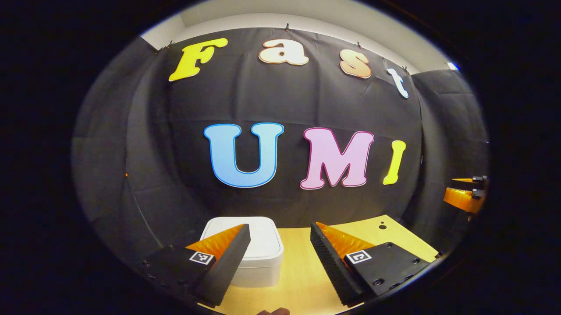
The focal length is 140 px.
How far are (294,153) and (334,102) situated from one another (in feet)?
1.042

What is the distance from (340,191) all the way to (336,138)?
30.1cm

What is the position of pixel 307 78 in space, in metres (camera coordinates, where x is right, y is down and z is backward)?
(0.121, -0.419, -0.510)

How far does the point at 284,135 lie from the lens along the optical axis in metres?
0.569

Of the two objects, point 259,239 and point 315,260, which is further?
point 315,260

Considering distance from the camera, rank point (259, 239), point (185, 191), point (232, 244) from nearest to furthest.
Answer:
point (232, 244) → point (259, 239) → point (185, 191)

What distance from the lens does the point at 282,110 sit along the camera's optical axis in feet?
1.768

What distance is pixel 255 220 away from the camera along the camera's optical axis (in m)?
0.417

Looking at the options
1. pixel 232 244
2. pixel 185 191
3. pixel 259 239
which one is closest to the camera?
pixel 232 244

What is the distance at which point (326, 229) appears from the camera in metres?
0.120

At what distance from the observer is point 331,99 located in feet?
1.761

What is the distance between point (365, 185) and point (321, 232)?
0.669 metres

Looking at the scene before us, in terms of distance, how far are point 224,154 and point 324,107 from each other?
485 mm

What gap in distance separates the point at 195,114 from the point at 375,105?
854mm

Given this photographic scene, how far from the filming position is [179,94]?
46.2 cm

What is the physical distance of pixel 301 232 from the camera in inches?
27.62

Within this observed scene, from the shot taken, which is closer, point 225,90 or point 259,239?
point 259,239

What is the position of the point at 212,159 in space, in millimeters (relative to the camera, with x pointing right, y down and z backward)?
(-297, -11, -562)

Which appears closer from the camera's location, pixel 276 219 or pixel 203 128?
pixel 203 128

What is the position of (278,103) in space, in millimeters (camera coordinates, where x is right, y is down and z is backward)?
(-10, -269, -531)

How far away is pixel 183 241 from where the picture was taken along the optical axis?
23.30 inches

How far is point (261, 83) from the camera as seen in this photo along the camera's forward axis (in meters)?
0.502

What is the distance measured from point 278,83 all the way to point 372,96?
18.69 inches
